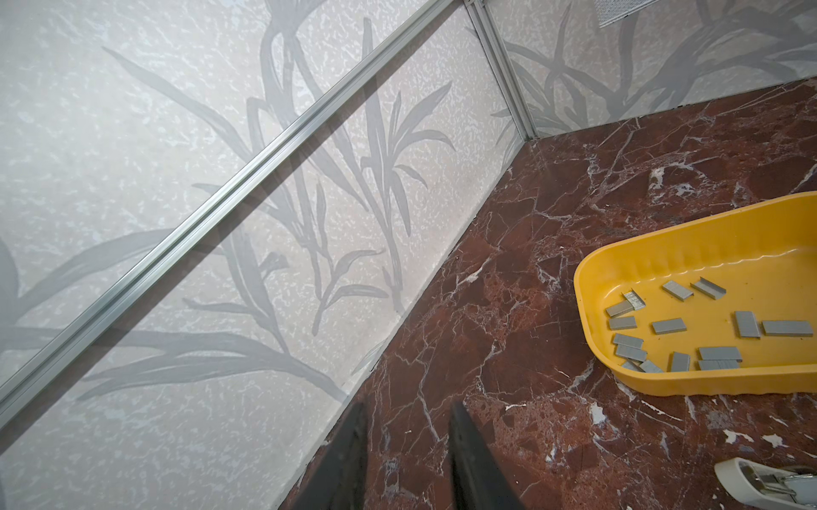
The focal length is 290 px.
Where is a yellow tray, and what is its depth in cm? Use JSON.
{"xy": [693, 250], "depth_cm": 33.4}
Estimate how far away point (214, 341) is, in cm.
45.7
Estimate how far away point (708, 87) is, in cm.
54.9
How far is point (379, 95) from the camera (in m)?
0.584
